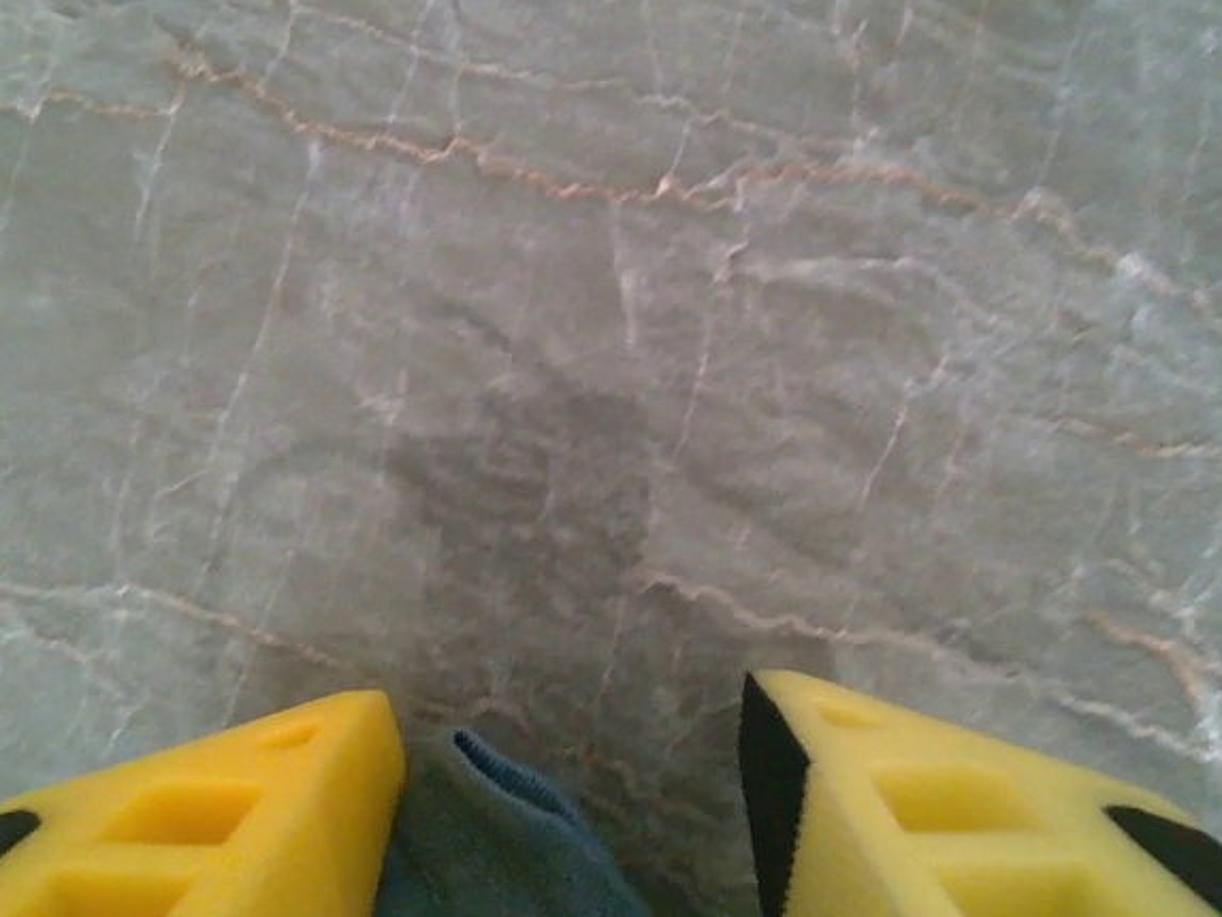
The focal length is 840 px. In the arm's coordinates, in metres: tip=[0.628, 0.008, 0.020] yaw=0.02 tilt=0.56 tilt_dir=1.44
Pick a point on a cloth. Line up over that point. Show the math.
Cloth: pixel (489, 841)
Spot straight below the gripper: (563, 717)
Offset right in the picture ≈ -0.008 m
Offset up in the picture ≈ -0.013 m
Picture right, in the arm's axes = (cos(yaw), sin(yaw)) = (cos(0.02), sin(0.02)) = (1.000, 0.020)
Picture up, in the arm's axes = (-sin(yaw), cos(yaw)) = (-0.020, 1.000)
Move = offset right · picture right + offset up · picture up = -0.008 · (1.000, 0.020) + (-0.013) · (-0.020, 1.000) = (-0.008, -0.013) m
Goal = tip + move = (0.628, 0.008) + (-0.008, -0.013) = (0.620, -0.005) m
Length of the move = √((-0.008)² + (-0.013)²) = 0.015 m
Already lined up (within 0.02 m)? 0.015 < 0.02, so yes
